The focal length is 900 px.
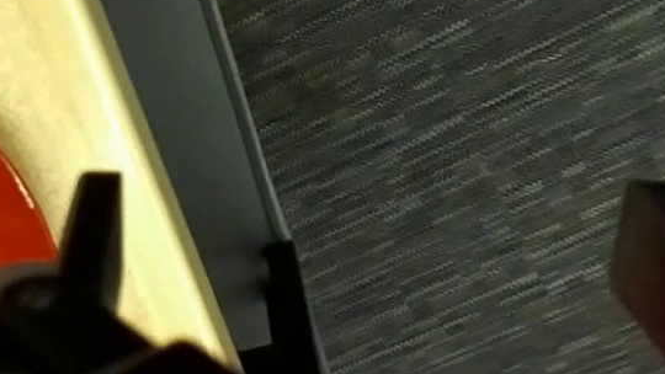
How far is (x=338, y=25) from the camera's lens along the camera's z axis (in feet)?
4.40

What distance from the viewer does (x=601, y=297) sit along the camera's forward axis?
1649mm

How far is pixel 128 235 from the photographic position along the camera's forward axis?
1.377 feet

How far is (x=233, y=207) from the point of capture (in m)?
1.48

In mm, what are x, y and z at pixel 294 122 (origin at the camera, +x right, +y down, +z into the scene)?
(-60, -101, 1404)

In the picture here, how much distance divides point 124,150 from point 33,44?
0.207 ft

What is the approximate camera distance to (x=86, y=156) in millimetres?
396

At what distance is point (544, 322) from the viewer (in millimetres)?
1661

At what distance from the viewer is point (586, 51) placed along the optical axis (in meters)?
1.43

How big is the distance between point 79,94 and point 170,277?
0.10m

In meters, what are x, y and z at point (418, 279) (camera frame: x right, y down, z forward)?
(0.139, 0.155, 1.582)

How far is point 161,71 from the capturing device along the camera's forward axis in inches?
52.59

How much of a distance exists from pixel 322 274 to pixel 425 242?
180mm

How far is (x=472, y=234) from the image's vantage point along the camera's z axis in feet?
5.10

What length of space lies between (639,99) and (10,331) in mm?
1481

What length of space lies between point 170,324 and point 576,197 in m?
1.20

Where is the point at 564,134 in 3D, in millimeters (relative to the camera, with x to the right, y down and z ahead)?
(361, -86, 1490)

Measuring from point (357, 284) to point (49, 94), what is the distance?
48.00 inches
